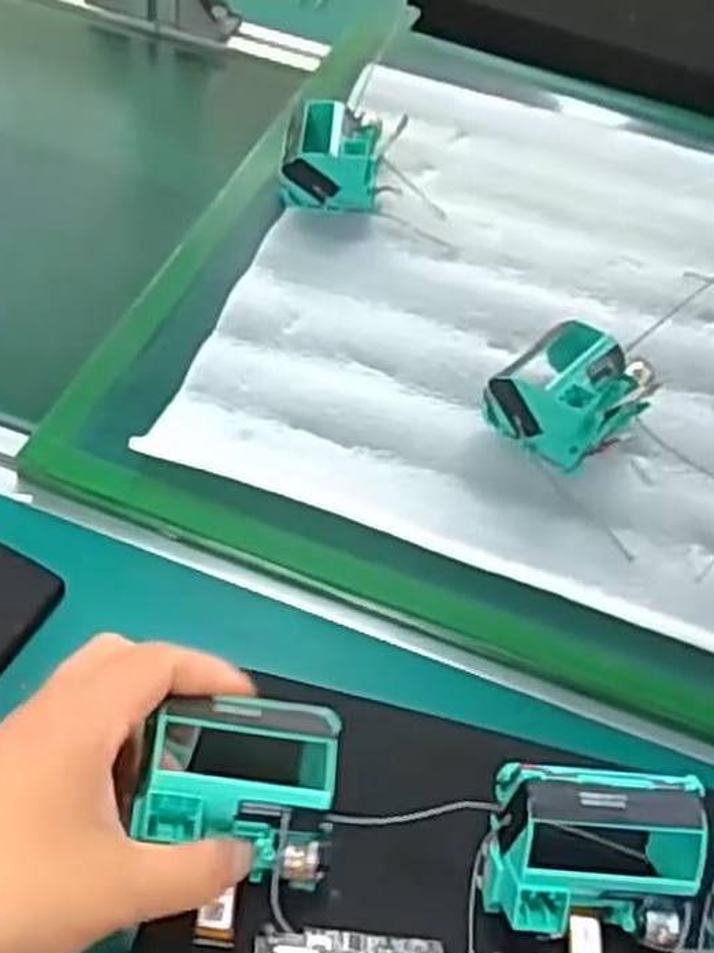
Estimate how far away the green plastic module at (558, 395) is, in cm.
48.9
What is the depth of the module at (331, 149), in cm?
59.7
